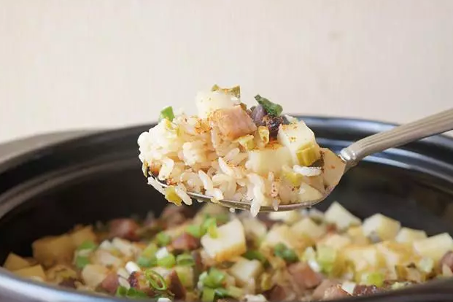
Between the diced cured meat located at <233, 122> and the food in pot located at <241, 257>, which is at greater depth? the food in pot
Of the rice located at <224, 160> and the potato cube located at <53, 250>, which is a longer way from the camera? the potato cube
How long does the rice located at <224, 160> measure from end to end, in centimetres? approximately 6.6cm
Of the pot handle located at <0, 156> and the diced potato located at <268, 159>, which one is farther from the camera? the pot handle
